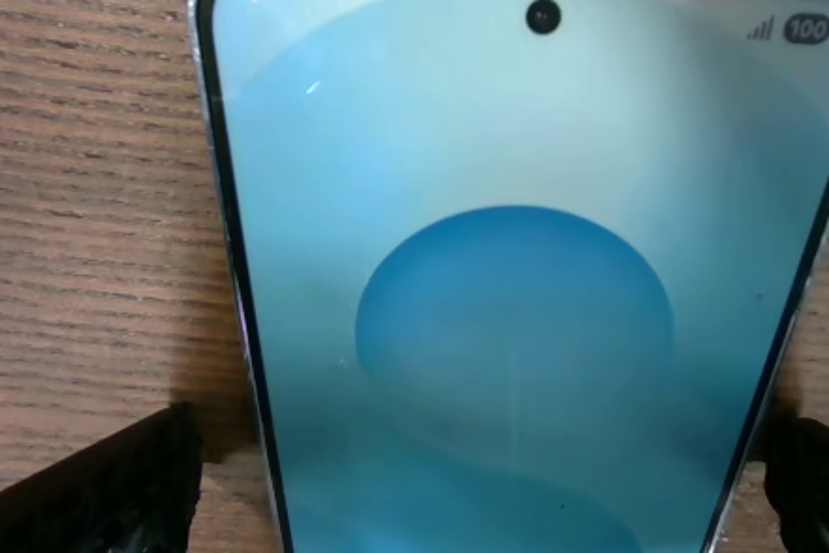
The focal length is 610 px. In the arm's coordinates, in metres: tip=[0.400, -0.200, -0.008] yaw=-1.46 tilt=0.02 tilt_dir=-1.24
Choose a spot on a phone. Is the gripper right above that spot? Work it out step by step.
Phone: pixel (538, 136)
Spot straight below the gripper: (489, 447)
Gap right in the picture: about 0.005 m
Gap up in the picture: about 0.052 m
Picture right, in the arm's axes = (cos(yaw), sin(yaw)) = (cos(-1.46), sin(-1.46)) = (0.111, -0.994)
Picture up, in the arm's axes = (-sin(yaw), cos(yaw)) = (0.994, 0.111)
Move = gap right * picture right + gap up * picture up = 0.005 * (0.111, -0.994) + 0.052 * (0.994, 0.111) = (0.052, 0.001) m
New position = tip + move = (0.400, -0.200) + (0.052, 0.001) = (0.452, -0.199) m
Length of the move = sqrt(0.052^2 + 0.001^2) = 0.052 m
Lined up (within 0.02 m)? 0.052 >= 0.02, so no
